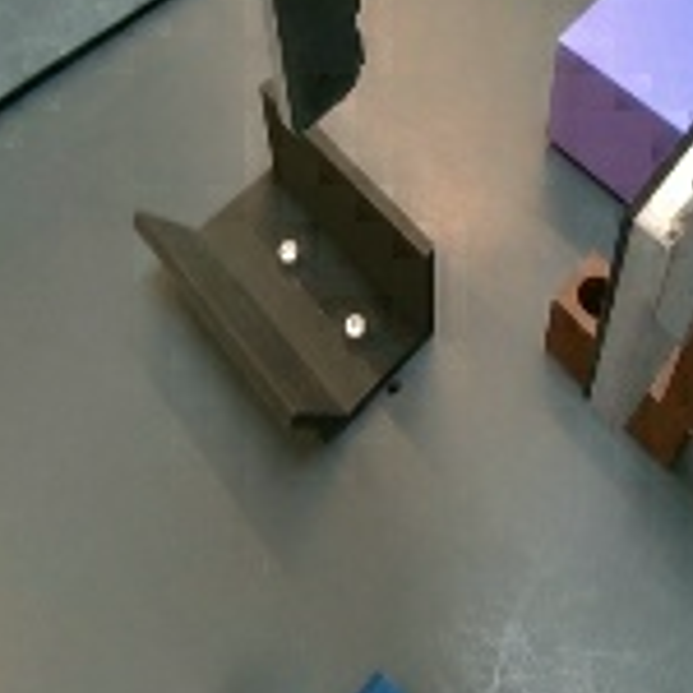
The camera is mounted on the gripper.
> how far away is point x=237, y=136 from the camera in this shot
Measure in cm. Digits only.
42.8
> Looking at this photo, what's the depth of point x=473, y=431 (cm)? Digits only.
33.0
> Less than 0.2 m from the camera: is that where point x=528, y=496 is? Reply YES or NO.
NO
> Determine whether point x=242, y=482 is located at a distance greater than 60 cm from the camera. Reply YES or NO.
NO
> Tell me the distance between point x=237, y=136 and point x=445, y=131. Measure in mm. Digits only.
121
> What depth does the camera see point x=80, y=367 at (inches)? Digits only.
14.3
